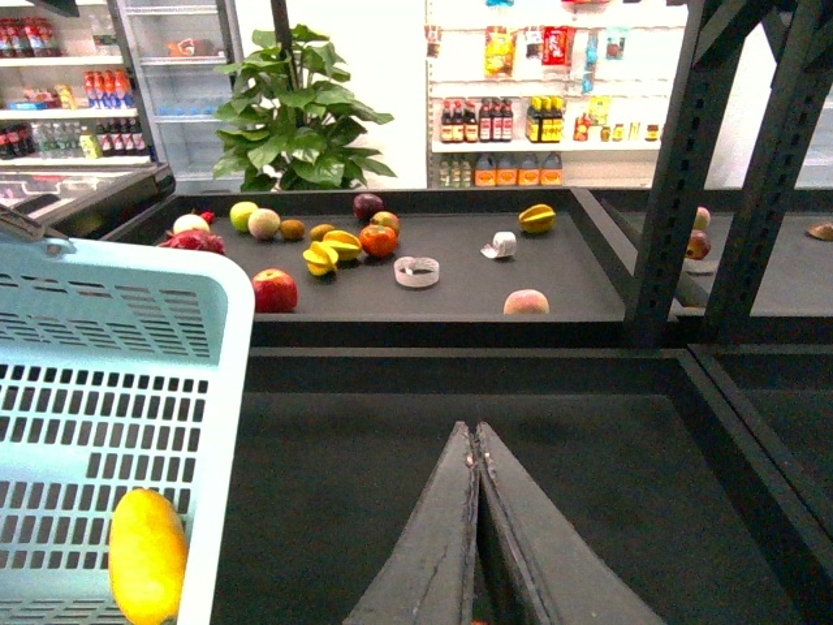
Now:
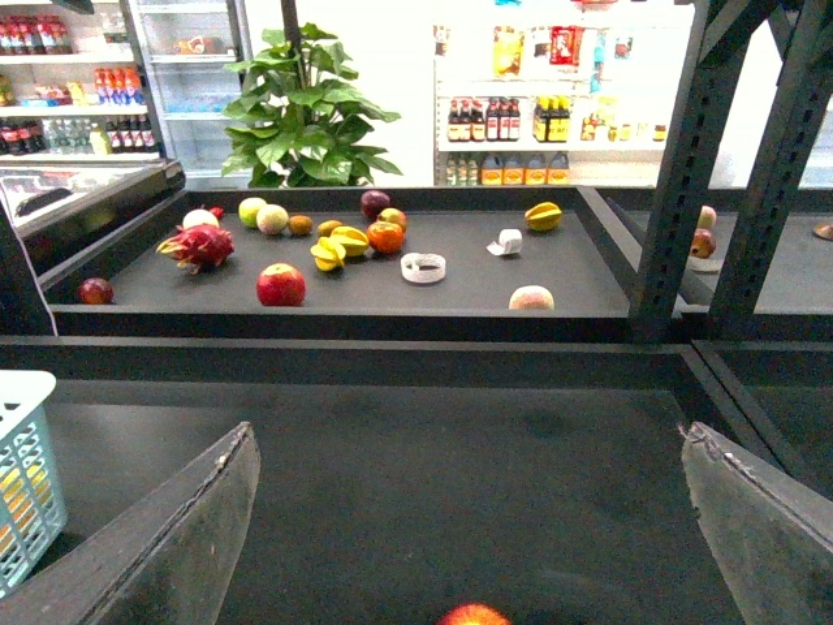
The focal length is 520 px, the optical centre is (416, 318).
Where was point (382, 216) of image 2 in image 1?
[374, 220]
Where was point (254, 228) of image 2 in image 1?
[245, 232]
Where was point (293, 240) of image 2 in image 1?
[285, 244]
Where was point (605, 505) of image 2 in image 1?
[604, 514]
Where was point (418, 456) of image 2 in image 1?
[413, 465]
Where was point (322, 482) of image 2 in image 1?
[315, 494]
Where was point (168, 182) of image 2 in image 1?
[158, 187]
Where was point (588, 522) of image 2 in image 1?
[587, 532]
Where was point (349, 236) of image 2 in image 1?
[341, 240]
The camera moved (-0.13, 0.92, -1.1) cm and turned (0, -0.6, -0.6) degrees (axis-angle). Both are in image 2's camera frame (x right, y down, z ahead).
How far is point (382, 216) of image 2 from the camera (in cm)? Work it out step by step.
Same point in image 1: (374, 220)
Lens distortion: small
Corrected for the turn = (374, 220) rotated by (0, 0.6, 0.6) degrees = (381, 220)
Parallax in y = 220 − 216 = 4 px, too small to triangulate
Depth ≈ 130.8 cm
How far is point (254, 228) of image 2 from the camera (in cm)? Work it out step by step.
Same point in image 1: (245, 232)
Lens distortion: small
Corrected for the turn = (245, 232) rotated by (0, 0.6, 0.6) degrees = (252, 231)
Parallax in y = 231 − 228 = 3 px, too small to triangulate
Depth ≈ 144.9 cm
